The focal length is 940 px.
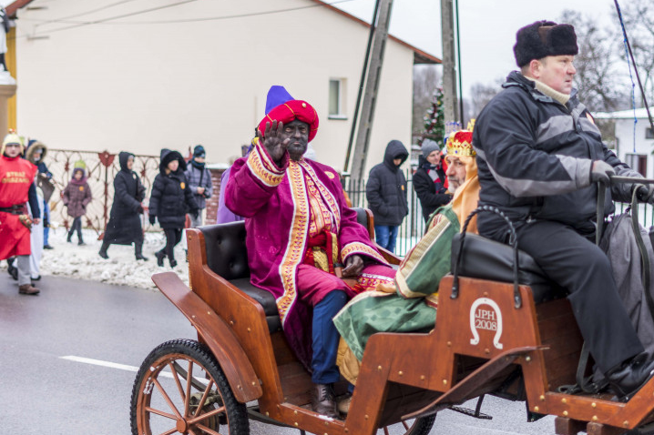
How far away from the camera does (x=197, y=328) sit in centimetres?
473

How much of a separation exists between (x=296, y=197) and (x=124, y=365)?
11.2 feet

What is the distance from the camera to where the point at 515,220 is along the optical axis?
3.73m

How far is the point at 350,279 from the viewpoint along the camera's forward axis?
501cm

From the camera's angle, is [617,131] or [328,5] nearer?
[328,5]

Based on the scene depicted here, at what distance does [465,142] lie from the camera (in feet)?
13.8

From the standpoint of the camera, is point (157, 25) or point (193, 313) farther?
point (157, 25)

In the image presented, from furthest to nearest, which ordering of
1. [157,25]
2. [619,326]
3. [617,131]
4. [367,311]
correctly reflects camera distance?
[617,131] → [157,25] → [367,311] → [619,326]

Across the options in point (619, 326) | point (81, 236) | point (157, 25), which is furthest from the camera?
point (157, 25)

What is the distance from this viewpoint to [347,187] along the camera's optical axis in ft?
57.0

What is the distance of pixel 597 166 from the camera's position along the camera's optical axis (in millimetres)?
3468

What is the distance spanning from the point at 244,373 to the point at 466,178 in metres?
1.41

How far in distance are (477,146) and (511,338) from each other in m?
0.79

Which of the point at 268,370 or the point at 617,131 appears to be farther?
the point at 617,131

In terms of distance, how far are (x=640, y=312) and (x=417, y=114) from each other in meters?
70.7

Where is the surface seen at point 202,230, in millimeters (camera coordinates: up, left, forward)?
(-69, 652, 4963)

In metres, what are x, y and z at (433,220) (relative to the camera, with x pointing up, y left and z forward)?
(-0.01, -0.46, 4.08)

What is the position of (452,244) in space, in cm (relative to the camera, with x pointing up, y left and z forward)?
(-11, -50, 378)

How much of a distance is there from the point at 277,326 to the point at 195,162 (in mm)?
11143

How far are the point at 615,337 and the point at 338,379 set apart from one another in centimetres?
161

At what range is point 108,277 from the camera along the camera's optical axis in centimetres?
1291

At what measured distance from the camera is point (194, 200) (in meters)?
14.5

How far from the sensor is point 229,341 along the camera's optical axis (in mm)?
4627
